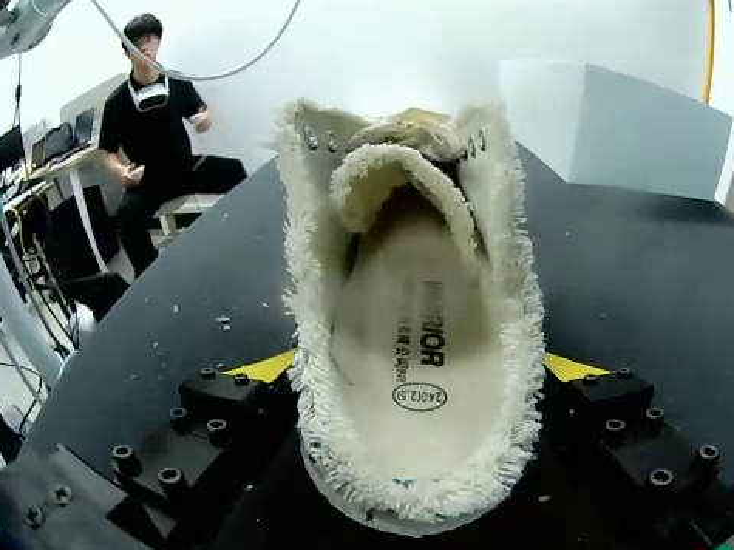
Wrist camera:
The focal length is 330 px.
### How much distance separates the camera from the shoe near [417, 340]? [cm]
11.5 cm

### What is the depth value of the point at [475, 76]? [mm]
1246 mm

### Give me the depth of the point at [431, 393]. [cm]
9.6 cm

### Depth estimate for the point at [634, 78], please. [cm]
21.1 cm

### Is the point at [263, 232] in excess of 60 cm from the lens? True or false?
false

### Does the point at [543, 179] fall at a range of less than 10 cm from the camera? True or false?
false

